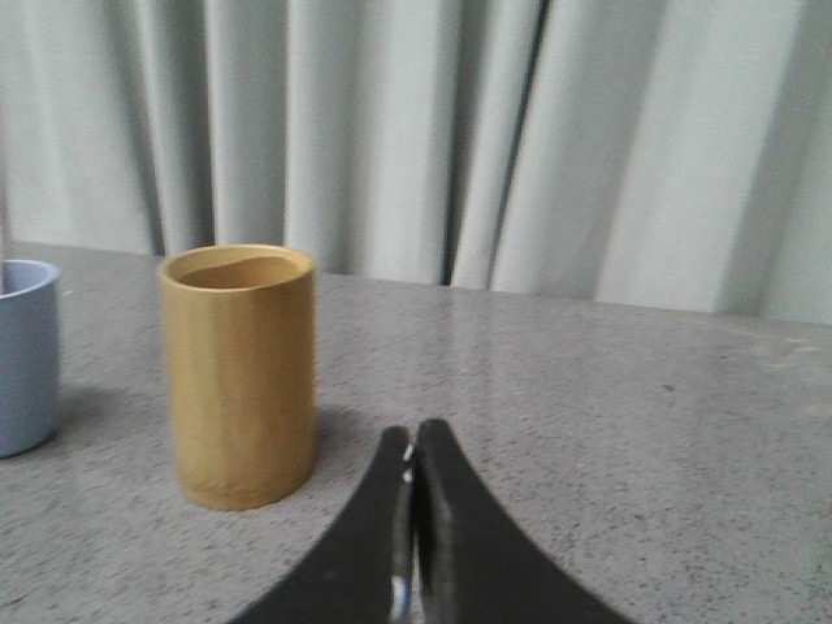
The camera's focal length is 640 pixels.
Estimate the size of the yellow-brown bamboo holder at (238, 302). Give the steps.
Actual size ≈ 14.9 cm
Edge pixels: (235, 245), (235, 508)
Size in pixels = 508 − 245 = 263 px
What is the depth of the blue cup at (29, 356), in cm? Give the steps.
Actual size ≈ 11.6 cm
Edge pixels: (29, 260), (29, 447)
Size in pixels = 447 − 260 = 187 px
Depth = focal length × actual size / size in pixels = 640 × 11.6 / 187 = 39.7 cm
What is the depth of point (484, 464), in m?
0.401
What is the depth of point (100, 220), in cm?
76.9
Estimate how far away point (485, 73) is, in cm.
64.7
